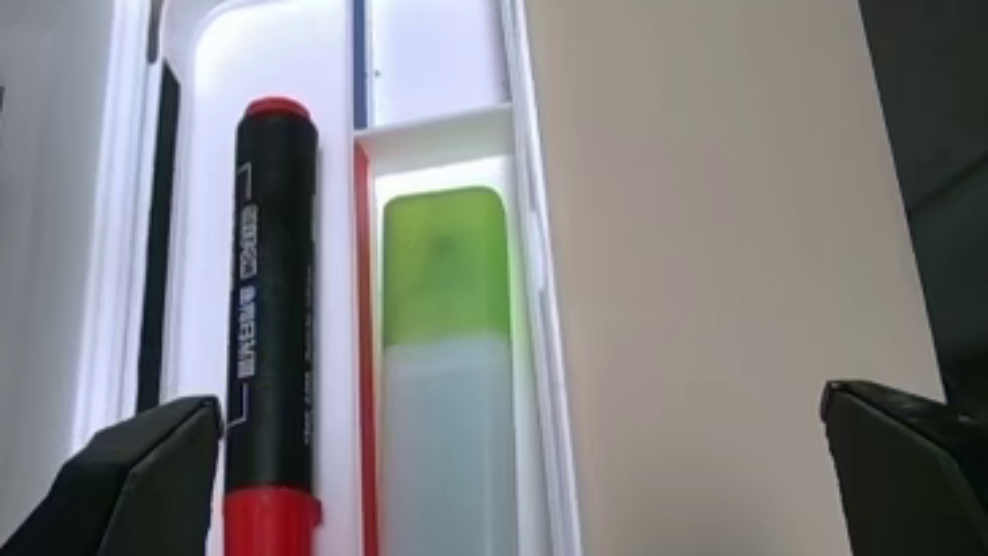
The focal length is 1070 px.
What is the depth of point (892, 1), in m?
1.130
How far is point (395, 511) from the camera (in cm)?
20.9
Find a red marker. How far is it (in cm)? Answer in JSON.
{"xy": [268, 395], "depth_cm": 21.4}
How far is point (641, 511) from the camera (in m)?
0.206
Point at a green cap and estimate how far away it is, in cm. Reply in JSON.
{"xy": [449, 273], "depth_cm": 22.4}
